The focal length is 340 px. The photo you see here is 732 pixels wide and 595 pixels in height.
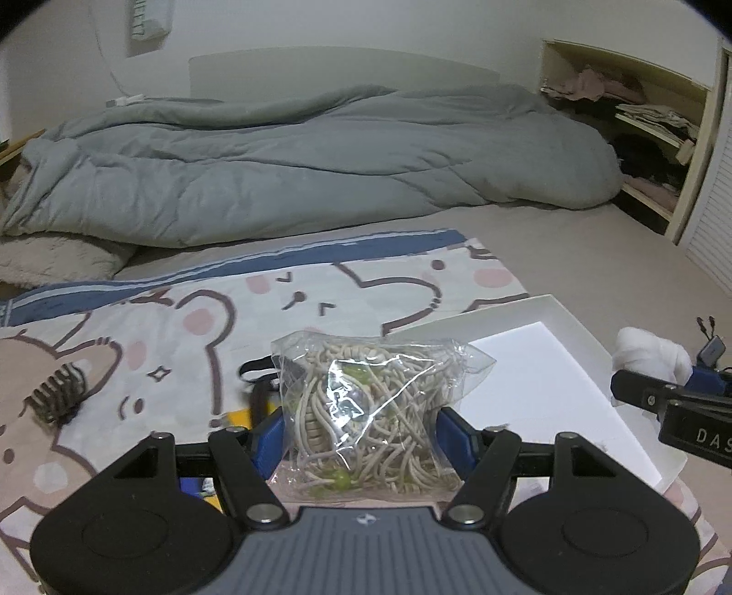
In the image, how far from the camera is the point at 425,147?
2.330 ft

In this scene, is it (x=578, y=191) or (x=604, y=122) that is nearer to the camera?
(x=578, y=191)

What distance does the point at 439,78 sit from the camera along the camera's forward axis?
3.237ft

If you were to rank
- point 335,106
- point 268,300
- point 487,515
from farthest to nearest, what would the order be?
point 335,106 > point 268,300 > point 487,515

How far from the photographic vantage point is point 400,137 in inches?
27.93

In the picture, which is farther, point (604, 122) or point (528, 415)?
point (604, 122)

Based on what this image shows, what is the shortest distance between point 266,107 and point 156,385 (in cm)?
76.4

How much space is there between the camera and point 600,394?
39.4 centimetres

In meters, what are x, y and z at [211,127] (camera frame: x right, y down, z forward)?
(-0.398, -0.539, 0.697)

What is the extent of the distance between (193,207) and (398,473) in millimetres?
632

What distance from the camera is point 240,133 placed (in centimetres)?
69.3

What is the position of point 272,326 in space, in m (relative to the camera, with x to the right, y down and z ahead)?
(-0.126, -0.017, 0.453)

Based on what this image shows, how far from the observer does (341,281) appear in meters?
0.519

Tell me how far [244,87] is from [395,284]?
0.874 m

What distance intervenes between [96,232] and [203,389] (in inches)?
16.59

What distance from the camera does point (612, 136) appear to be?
1.018 metres

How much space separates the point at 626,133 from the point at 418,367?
170.6 cm

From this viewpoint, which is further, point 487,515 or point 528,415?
point 528,415

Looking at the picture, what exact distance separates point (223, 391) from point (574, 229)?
92.7 cm

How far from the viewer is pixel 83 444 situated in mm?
301

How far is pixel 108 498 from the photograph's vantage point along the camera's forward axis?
0.054 m

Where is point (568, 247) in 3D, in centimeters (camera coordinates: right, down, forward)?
(48.9, -22.0, 71.3)

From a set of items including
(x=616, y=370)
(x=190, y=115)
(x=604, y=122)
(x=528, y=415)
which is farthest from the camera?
(x=604, y=122)
